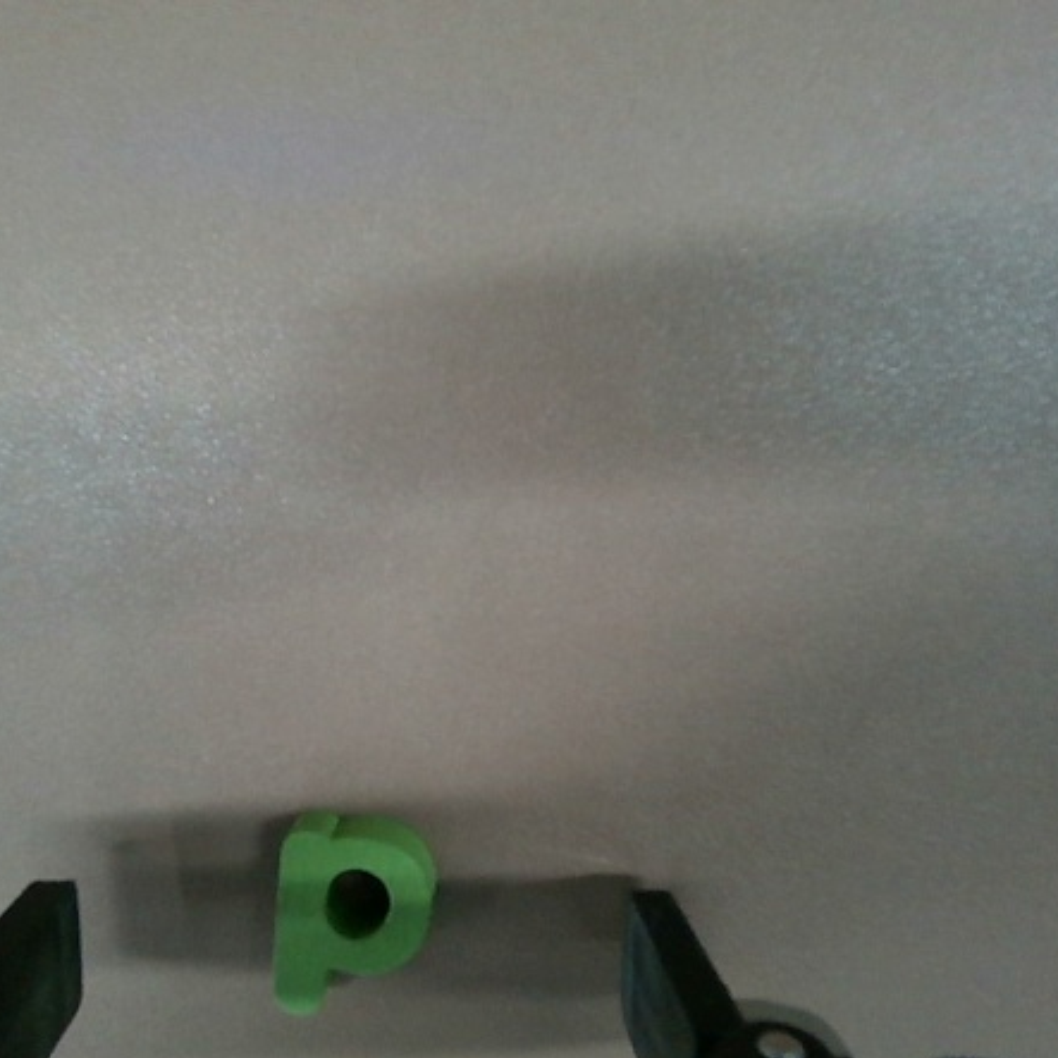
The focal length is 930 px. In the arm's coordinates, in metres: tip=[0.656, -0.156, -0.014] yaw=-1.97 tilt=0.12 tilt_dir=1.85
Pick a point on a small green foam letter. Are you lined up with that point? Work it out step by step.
Small green foam letter: at (359, 872)
Spot straight below the gripper: (353, 933)
Error right in the picture: about 0.003 m
Error up in the picture: about 0.015 m
Picture right, in the arm's axes = (cos(yaw), sin(yaw)) = (cos(-1.97), sin(-1.97)) = (-0.389, -0.921)
Picture up, in the arm's axes = (-sin(yaw), cos(yaw)) = (0.921, -0.389)
Move = error right * picture right + error up * picture up = 0.003 * (-0.389, -0.921) + 0.015 * (0.921, -0.389) = (0.013, -0.009) m
Goal = tip + move = (0.656, -0.156) + (0.013, -0.009) = (0.669, -0.165) m
Length of the move = sqrt(0.013^2 + (-0.009)^2) = 0.016 m
Lined up (within 0.02 m)? 0.016 < 0.02, so yes
